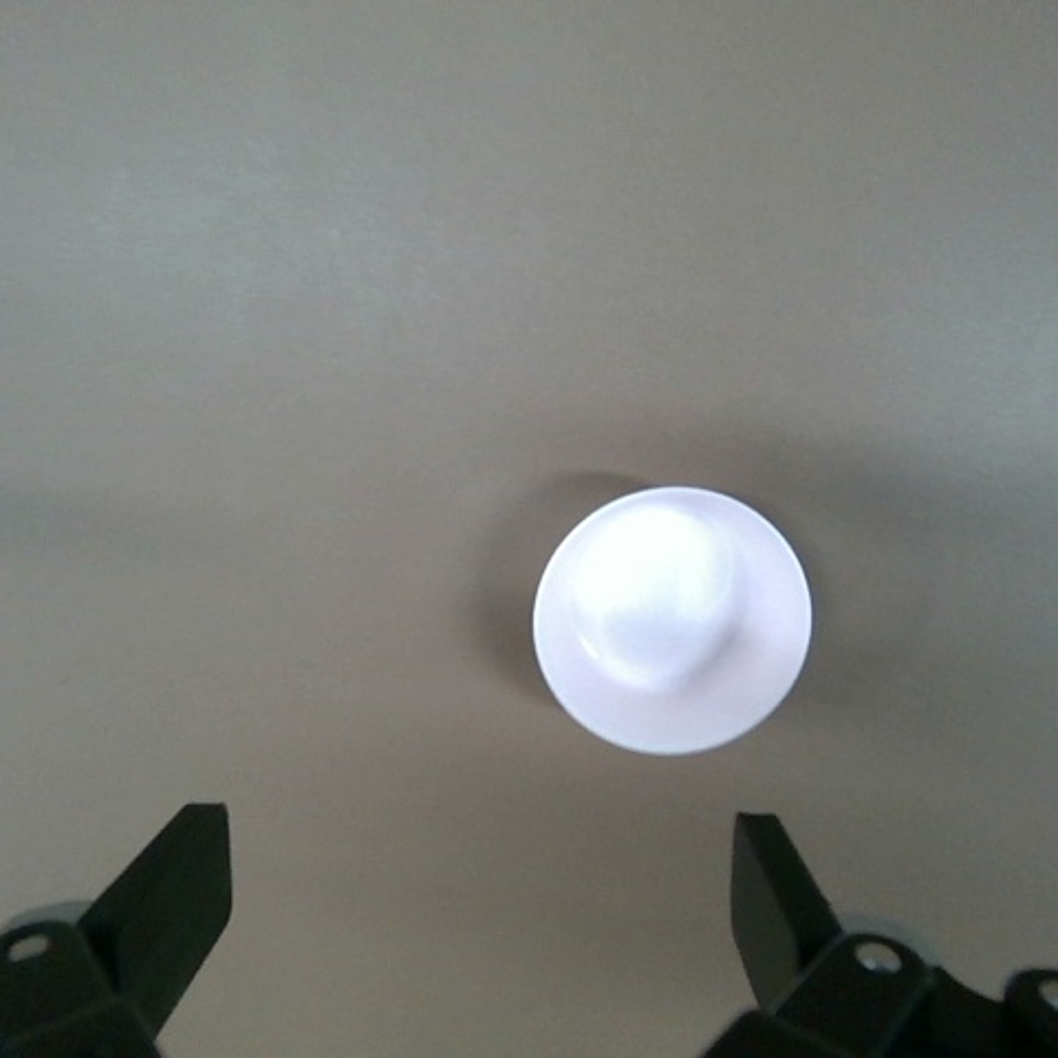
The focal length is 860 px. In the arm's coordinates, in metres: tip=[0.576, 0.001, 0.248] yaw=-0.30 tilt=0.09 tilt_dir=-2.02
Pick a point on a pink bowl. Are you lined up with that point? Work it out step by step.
Pink bowl: pixel (673, 620)
Where the gripper would land: (520, 578)
Offset right in the image ≈ 0.072 m
Offset up in the image ≈ -0.021 m
Image right, in the arm's axes = (cos(yaw), sin(yaw)) = (cos(-0.30), sin(-0.30)) = (0.955, -0.296)
Image up, in the arm's axes = (-sin(yaw), cos(yaw)) = (0.296, 0.955)
Move = offset right × image right + offset up × image up = 0.072 × (0.955, -0.296) + (-0.021) × (0.296, 0.955) = (0.063, -0.041) m
Goal = tip + move = (0.576, 0.001) + (0.063, -0.041) = (0.639, -0.040) m
Length of the move = √(0.063² + (-0.041)²) = 0.075 m
Lined up (within 0.02 m)? 0.075 ≥ 0.02, so no
